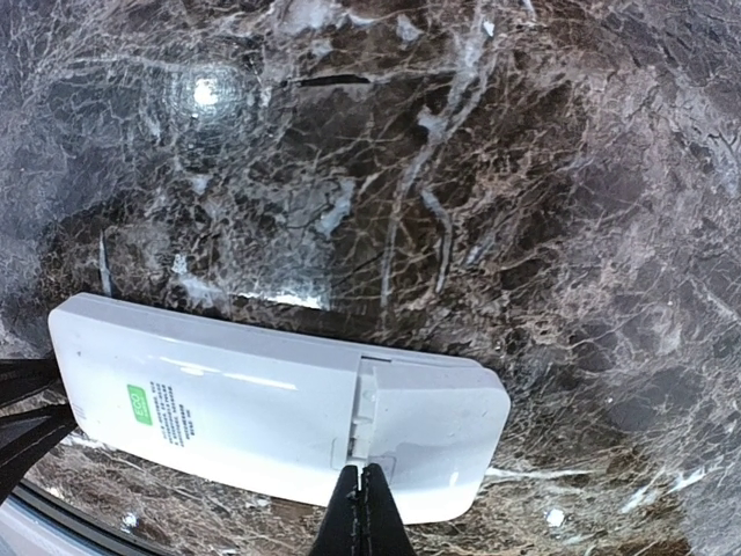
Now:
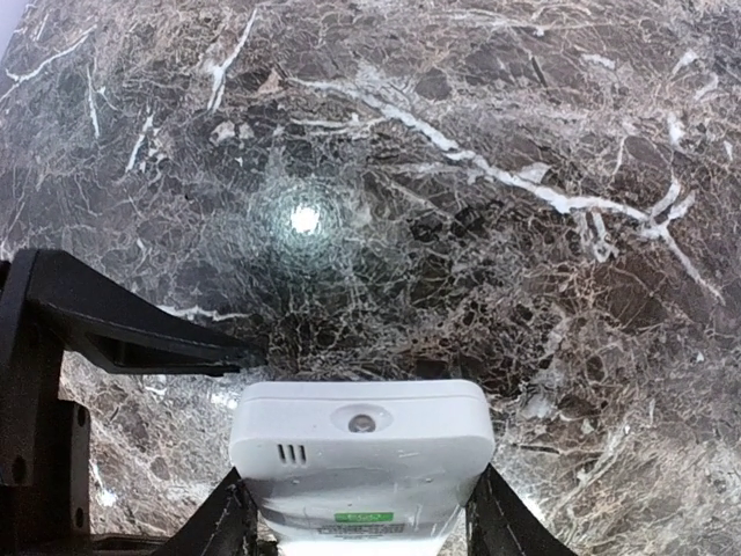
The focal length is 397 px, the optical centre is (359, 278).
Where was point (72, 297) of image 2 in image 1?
moved
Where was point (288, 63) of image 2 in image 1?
out of view
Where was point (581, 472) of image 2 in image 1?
[425, 113]
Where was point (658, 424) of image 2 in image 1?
[549, 22]
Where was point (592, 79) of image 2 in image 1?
out of view
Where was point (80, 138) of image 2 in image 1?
out of view
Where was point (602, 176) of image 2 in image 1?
out of view
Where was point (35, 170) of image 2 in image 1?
out of view
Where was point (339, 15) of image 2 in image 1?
out of view
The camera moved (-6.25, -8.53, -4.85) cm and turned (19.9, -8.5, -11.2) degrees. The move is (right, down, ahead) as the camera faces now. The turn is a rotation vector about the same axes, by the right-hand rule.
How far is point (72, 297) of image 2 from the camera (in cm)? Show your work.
Match in image 1: it moved, so can't triangulate
Estimated depth ≈ 9.5 cm
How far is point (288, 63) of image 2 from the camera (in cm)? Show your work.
Match in image 1: out of view, so can't triangulate
Estimated depth ≈ 18.6 cm
